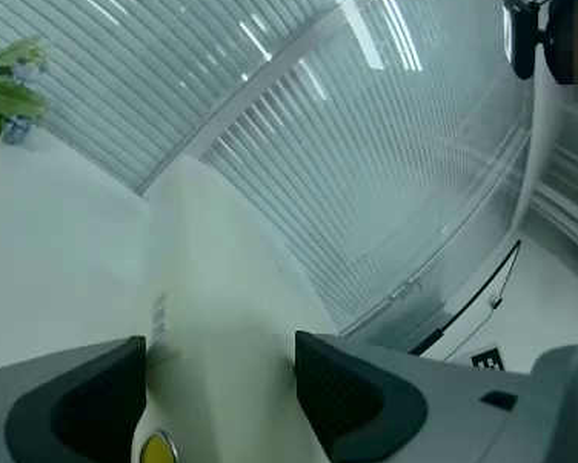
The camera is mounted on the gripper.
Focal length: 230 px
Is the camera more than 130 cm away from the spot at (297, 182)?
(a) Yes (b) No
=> (b) No
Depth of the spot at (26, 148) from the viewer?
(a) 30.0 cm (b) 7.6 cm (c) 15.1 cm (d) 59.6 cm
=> (c) 15.1 cm
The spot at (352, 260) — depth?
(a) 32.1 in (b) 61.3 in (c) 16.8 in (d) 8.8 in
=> (a) 32.1 in
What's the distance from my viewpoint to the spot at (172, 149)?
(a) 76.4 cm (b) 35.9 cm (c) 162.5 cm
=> (b) 35.9 cm
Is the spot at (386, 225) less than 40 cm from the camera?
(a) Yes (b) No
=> (b) No
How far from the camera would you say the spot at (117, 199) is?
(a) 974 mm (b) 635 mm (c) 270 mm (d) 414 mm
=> (c) 270 mm
